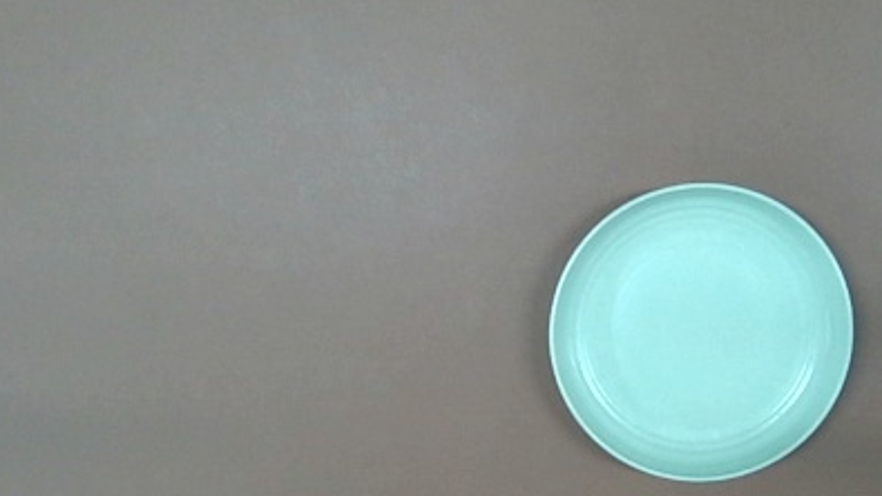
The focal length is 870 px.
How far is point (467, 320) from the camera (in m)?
0.611
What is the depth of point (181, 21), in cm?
59.5
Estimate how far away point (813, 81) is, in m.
0.565
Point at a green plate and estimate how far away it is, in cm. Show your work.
Position in the image: (704, 325)
Endpoints: (550, 331), (851, 331)
Apparent size = 851 - 550 = 301 px
Actual size: about 19.9 cm
Distance = focal length * actual size / apparent size = 870 * 19.9 / 301 = 57.5 cm
